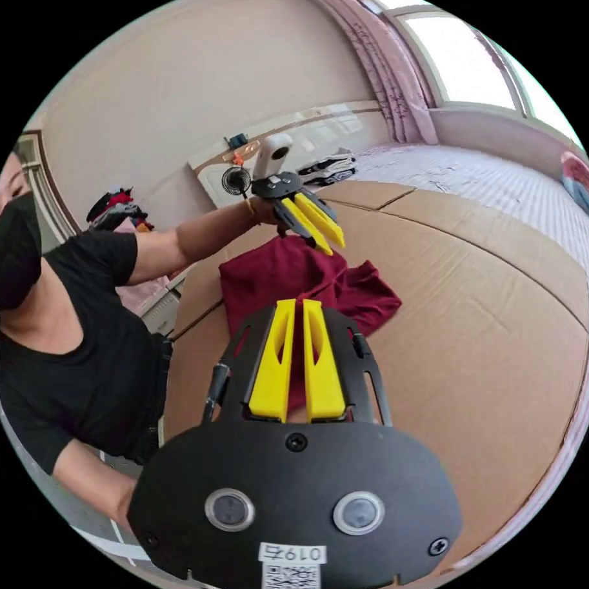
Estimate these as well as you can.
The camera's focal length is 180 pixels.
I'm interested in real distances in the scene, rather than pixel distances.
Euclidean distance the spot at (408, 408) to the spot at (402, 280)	377 mm
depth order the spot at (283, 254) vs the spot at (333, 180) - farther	The spot at (333, 180)
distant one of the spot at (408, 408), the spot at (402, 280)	The spot at (402, 280)
